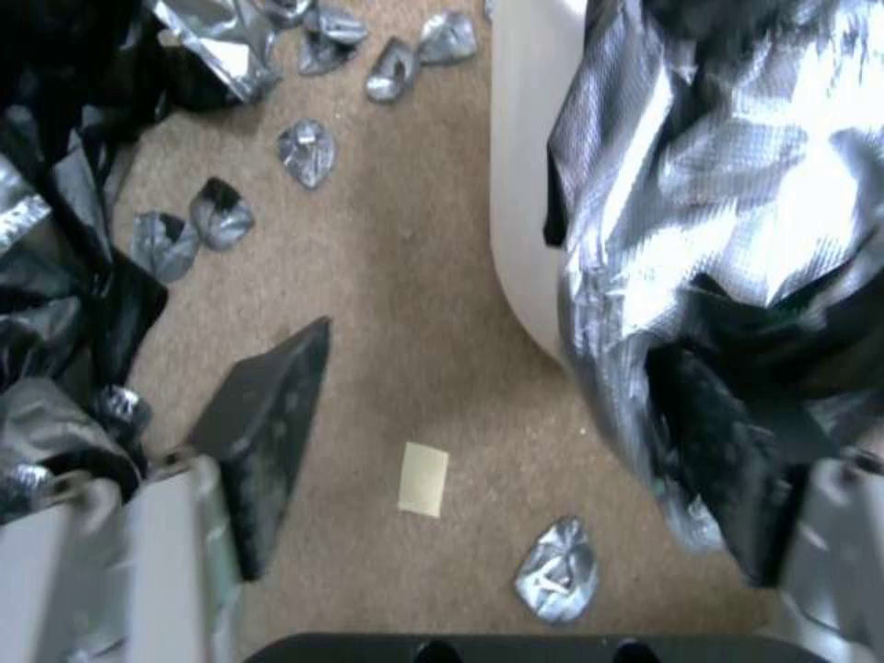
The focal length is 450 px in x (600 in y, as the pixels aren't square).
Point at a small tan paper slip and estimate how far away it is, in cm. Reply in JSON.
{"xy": [423, 479], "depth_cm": 35.5}
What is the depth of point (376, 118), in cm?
44.1
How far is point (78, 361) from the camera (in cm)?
33.2
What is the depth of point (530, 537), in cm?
34.4
